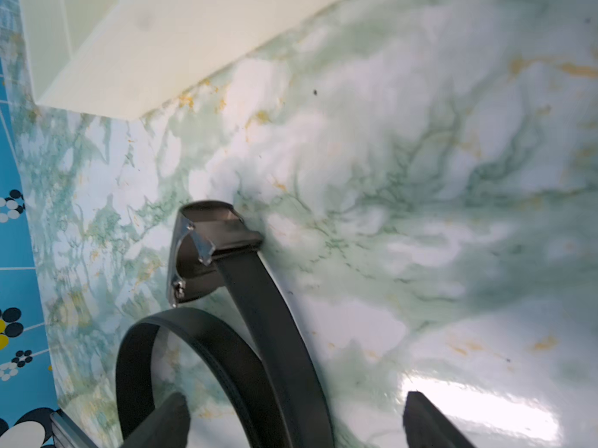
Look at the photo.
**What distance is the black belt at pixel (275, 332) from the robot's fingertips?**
66 millimetres.

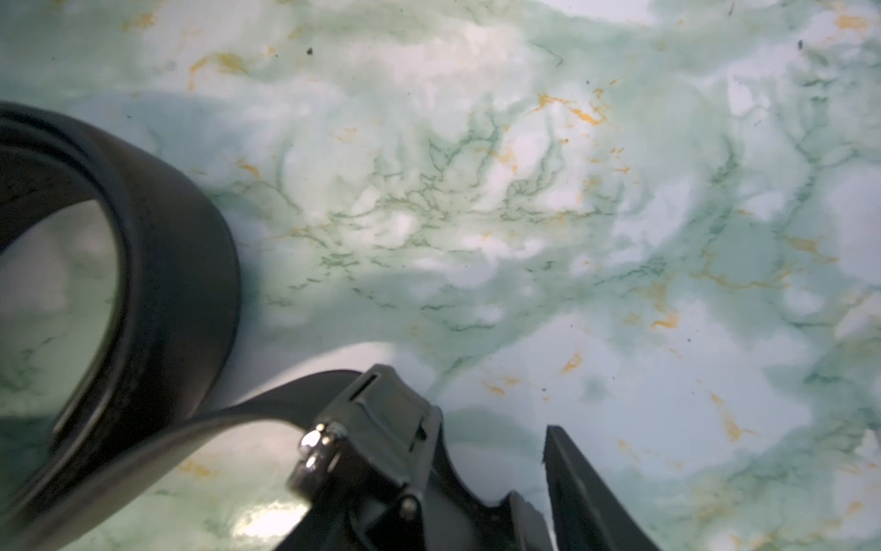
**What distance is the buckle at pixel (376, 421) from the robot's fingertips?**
37 millimetres.

